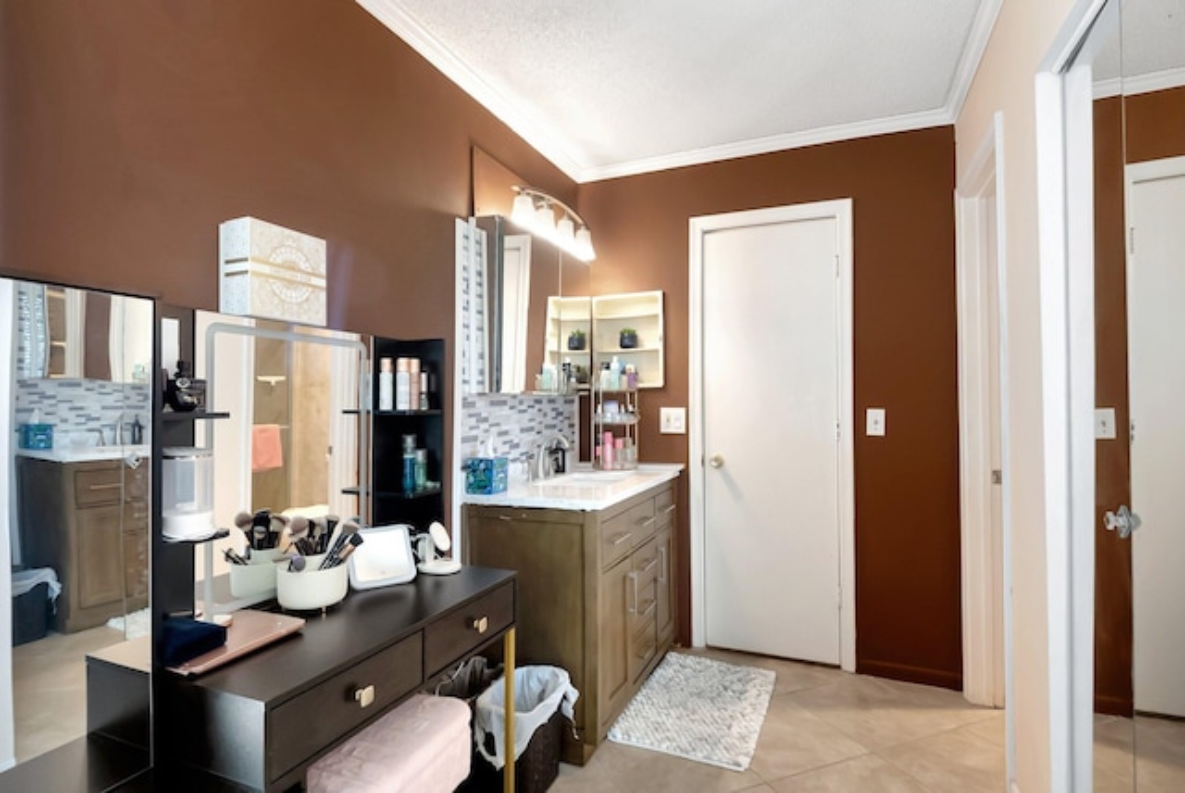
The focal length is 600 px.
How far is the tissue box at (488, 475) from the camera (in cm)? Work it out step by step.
Edge pixels: (464, 475), (508, 475)
True size ~ 16.9 cm
Apparent size = 508 - 464 = 44 px
Depth = focal length * true size / apparent size = 600 * 16.9 / 44 = 230.5 cm
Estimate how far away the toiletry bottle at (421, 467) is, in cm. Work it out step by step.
Edge pixels: (419, 448), (422, 491)
True size ~ 14.2 cm
Apparent size = sqrt((422 - 419)**2 + (491 - 448)**2) = 43 px
Depth = focal length * true size / apparent size = 600 * 14.2 / 43 = 198.1 cm
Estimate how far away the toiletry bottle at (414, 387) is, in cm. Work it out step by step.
Edge pixels: (414, 357), (415, 410)
True size ~ 17.1 cm
Apparent size = sqrt((415 - 414)**2 + (410 - 357)**2) = 53 px
Depth = focal length * true size / apparent size = 600 * 17.1 / 53 = 193.6 cm
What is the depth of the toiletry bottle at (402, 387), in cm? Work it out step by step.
Edge pixels: (402, 357), (402, 410)
True size ~ 17.0 cm
Apparent size = 410 - 357 = 53 px
Depth = focal length * true size / apparent size = 600 * 17.0 / 53 = 192.5 cm
